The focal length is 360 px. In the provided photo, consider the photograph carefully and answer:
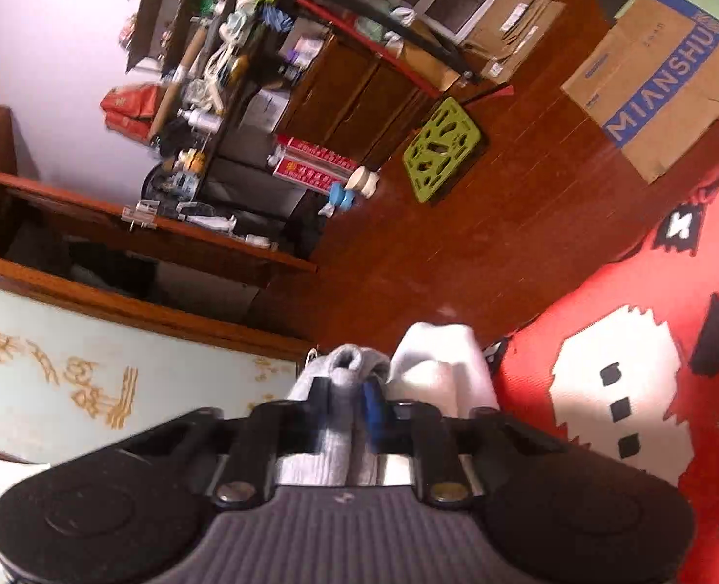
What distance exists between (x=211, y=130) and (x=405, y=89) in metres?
0.804

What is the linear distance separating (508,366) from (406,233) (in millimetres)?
1086

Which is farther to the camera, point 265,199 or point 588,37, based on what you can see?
point 265,199

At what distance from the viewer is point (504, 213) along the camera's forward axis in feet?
2.796

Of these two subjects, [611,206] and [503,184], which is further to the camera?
[503,184]

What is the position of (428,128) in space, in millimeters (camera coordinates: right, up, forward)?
(242, 565, 1149)

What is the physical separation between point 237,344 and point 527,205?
4.074 ft

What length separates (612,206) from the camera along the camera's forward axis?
22.90 inches

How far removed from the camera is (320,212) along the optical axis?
189.3 centimetres

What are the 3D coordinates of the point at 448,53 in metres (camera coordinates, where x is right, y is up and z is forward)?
(0.290, 0.755, 0.945)

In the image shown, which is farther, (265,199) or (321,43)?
(265,199)

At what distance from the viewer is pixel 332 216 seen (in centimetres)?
183.4

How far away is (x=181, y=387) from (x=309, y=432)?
1.441 m

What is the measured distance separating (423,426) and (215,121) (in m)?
1.539

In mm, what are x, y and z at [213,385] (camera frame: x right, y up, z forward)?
(-602, -386, 1380)

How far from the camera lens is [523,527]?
4.1cm

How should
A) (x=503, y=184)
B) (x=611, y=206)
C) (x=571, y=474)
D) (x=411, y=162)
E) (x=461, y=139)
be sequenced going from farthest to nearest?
(x=411, y=162) > (x=461, y=139) > (x=503, y=184) > (x=611, y=206) > (x=571, y=474)

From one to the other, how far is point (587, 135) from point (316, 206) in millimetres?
1512

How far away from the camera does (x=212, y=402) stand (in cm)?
134.2

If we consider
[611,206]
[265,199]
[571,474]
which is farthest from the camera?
[265,199]

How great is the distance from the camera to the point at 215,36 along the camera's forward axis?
1.065 meters

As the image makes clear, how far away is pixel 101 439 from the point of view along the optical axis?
1.013 metres

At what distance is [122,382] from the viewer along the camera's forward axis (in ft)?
3.834
